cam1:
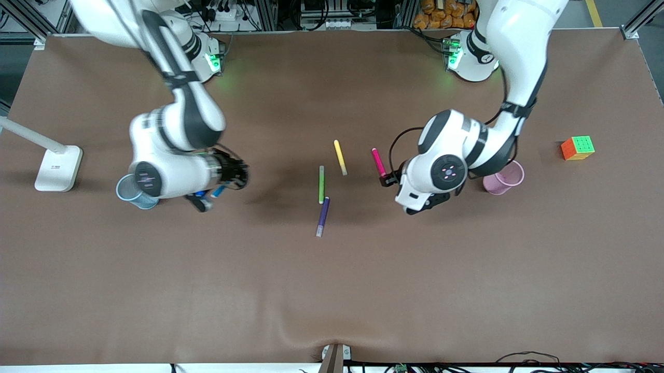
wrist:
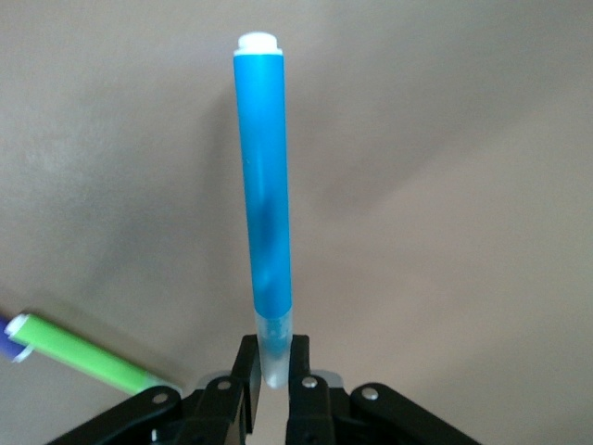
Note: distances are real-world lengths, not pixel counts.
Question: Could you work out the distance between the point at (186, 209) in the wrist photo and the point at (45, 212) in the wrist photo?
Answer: 8.0 centimetres

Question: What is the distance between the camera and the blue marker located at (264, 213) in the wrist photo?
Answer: 12.0 centimetres

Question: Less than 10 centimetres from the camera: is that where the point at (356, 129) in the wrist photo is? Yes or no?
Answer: No

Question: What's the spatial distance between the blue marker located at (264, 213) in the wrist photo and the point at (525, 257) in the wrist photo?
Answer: 24.2 centimetres

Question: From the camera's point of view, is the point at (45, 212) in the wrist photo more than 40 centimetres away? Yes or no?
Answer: No

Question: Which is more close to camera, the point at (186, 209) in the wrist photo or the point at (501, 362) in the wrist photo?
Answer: The point at (186, 209) in the wrist photo

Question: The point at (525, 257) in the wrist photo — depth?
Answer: 27.3 centimetres

